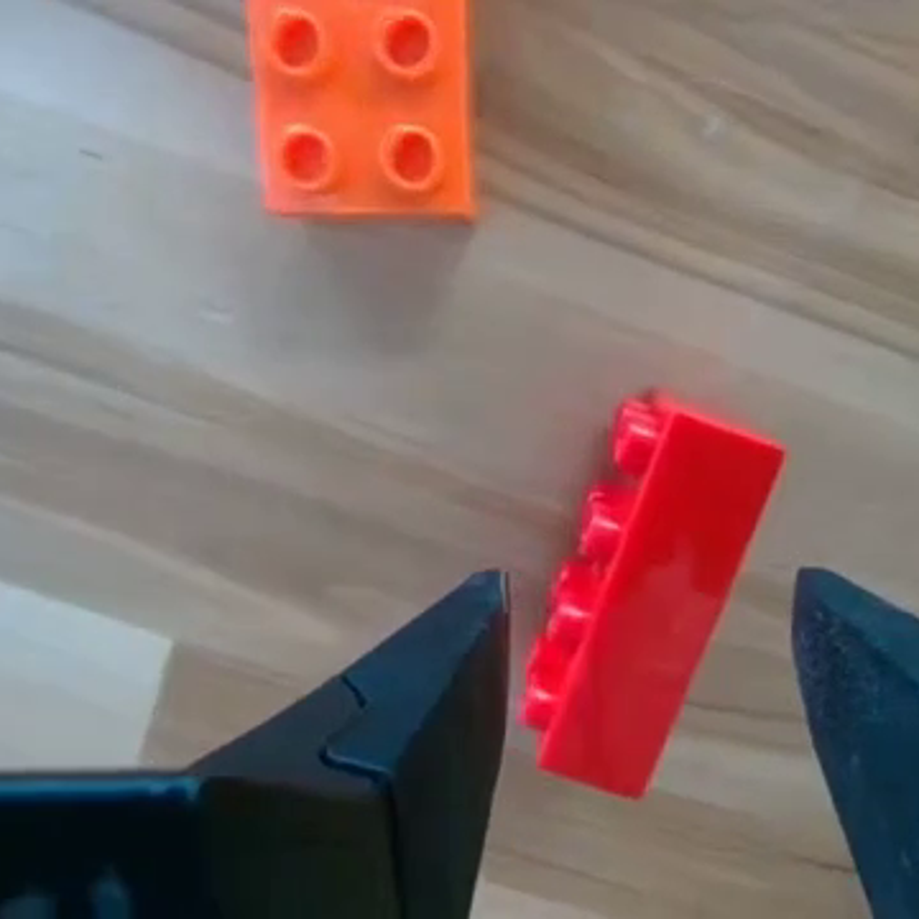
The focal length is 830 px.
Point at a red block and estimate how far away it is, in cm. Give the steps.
Position in the image: (654, 601)
Edges: (562, 775), (709, 415)
Apparent size = √((709 − 562)² + (775 − 415)²) = 389 px
Real size ≈ 6.5 cm
Distance = focal length × real size ÷ apparent size = 830 × 6.5 ÷ 389 = 13.9 cm
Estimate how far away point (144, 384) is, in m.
0.155
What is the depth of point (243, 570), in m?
0.163
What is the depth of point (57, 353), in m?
0.153
